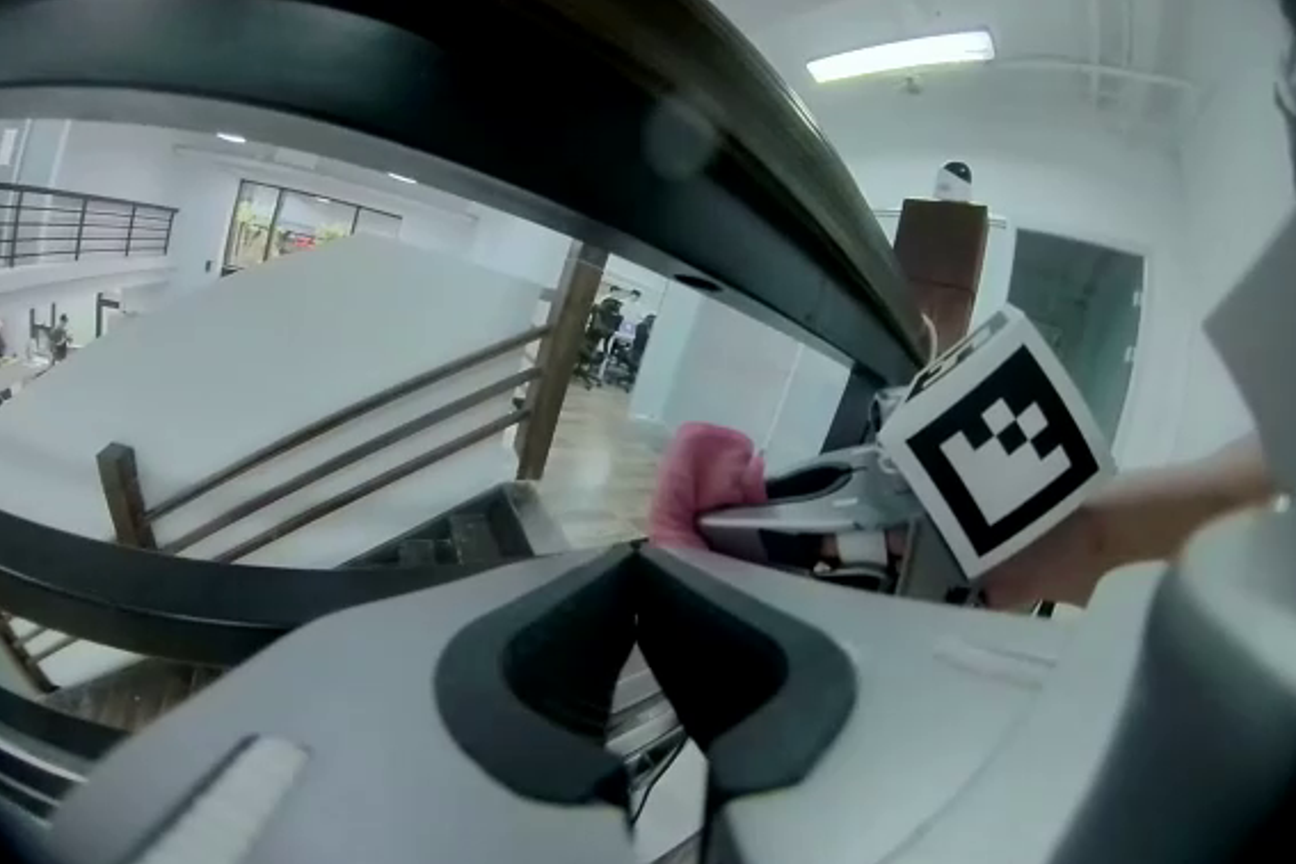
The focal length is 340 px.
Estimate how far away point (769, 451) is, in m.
2.484
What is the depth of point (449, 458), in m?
1.363
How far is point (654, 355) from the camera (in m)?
3.045
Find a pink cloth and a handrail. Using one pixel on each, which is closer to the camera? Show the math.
Pink cloth: pixel (709, 467), depth ~ 18.6 cm
Handrail: pixel (449, 369), depth ~ 126.7 cm
Comparison: 18.6 < 126.7
Closer to the camera: pink cloth
